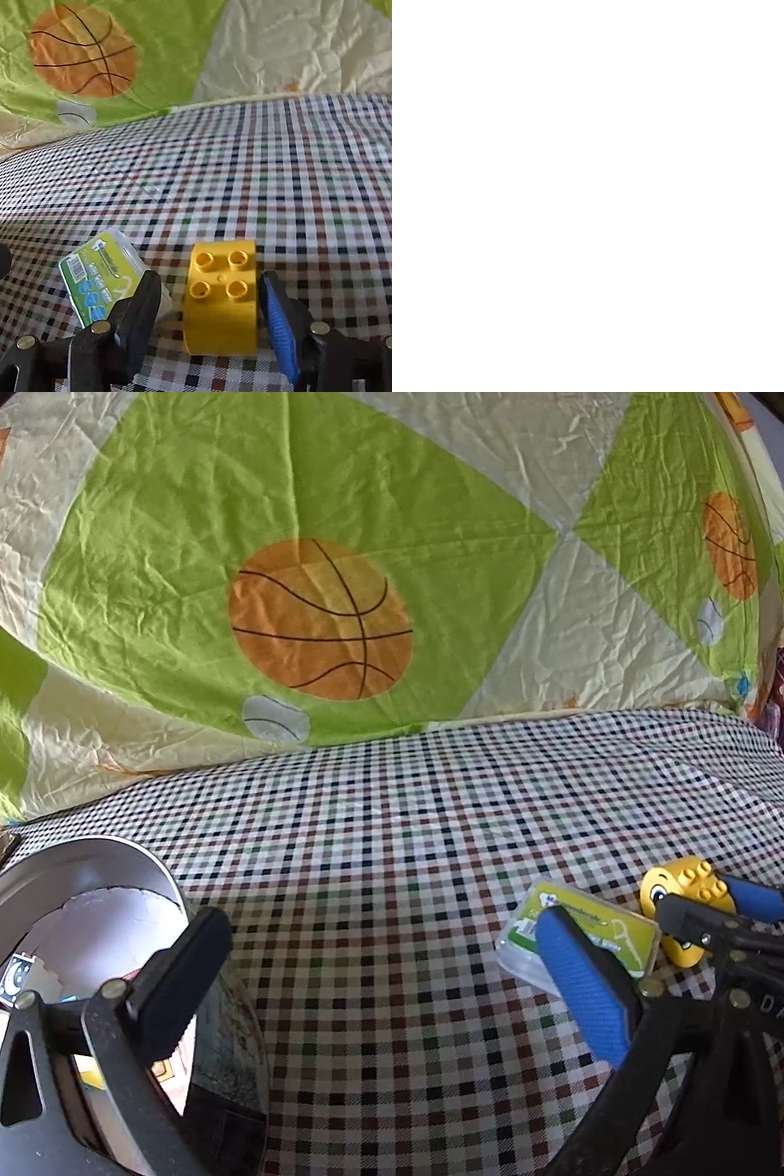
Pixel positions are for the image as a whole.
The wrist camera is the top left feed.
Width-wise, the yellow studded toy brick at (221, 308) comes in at 3.2 centimetres.
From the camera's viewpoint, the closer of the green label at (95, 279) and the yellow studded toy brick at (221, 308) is the yellow studded toy brick.
